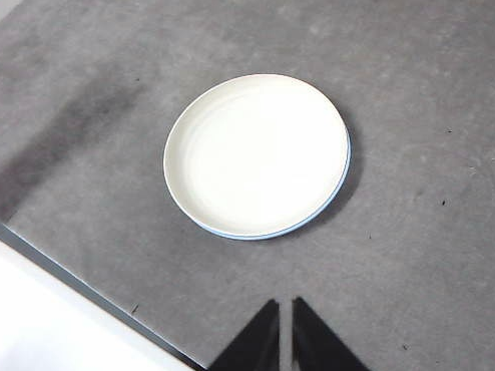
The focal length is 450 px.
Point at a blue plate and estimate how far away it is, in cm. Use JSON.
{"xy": [333, 188], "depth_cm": 46.3}
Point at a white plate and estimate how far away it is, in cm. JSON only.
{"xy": [256, 153], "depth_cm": 51.0}
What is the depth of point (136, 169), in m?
0.548
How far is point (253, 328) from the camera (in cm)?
10.3
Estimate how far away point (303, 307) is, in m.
0.121
